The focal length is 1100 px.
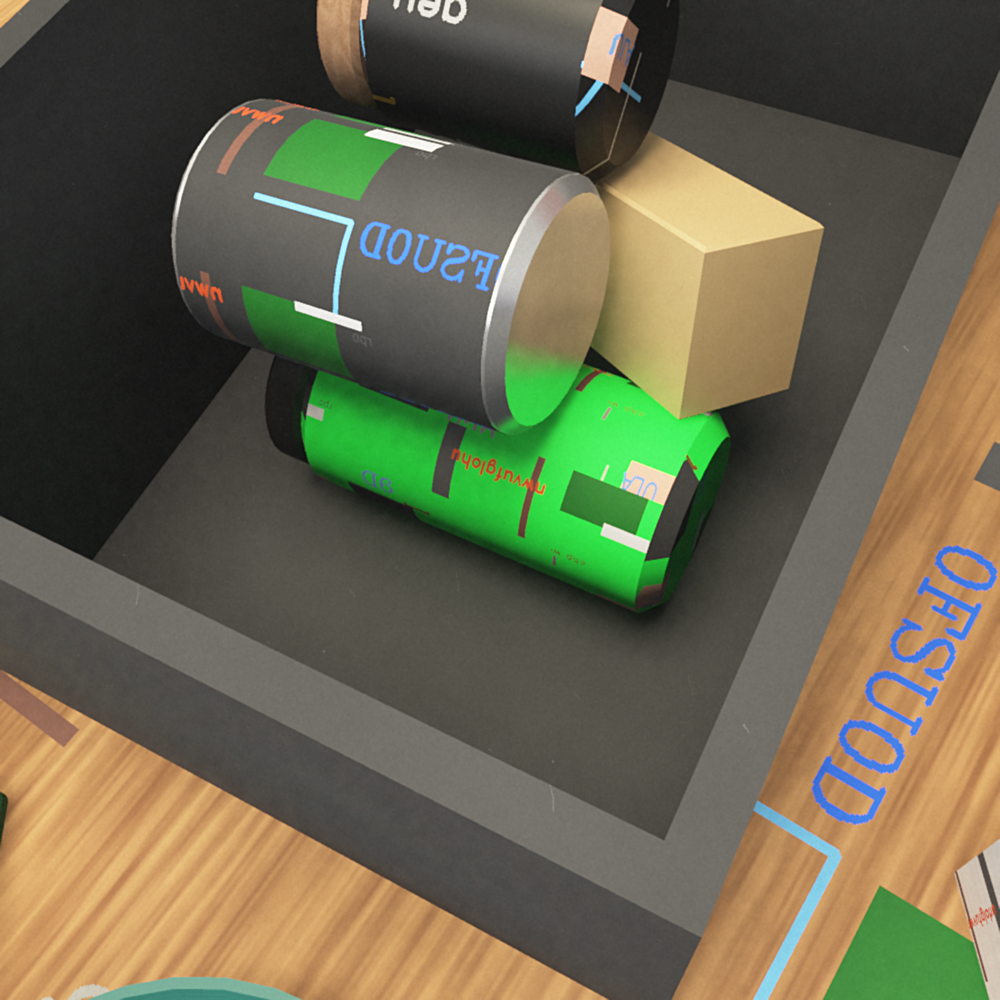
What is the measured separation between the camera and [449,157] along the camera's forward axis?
295mm

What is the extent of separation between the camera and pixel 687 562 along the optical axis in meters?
0.379

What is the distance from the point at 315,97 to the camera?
43.0 cm

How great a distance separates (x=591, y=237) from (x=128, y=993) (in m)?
0.241

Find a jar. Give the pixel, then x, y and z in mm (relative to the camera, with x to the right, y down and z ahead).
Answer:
(528, 493), at (9, -2, 341)

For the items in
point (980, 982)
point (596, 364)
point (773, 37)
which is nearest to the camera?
point (980, 982)

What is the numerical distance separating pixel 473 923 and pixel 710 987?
0.236 ft

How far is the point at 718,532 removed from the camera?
1.295ft

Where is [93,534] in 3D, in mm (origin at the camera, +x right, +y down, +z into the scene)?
(-149, 13, 406)

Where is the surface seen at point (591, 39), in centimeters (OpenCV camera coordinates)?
(2.4, -12.3, 29.5)

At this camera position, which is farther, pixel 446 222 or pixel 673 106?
pixel 673 106

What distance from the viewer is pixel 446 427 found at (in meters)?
0.348

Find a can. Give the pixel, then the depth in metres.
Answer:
(394, 260), 0.285 metres

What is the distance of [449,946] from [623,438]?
0.536 feet

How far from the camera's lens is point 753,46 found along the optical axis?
0.477 metres

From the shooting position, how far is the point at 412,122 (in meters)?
0.343

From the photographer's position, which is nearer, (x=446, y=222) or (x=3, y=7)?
(x=446, y=222)

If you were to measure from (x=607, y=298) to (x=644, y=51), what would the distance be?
0.245ft

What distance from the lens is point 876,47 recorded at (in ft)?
1.477
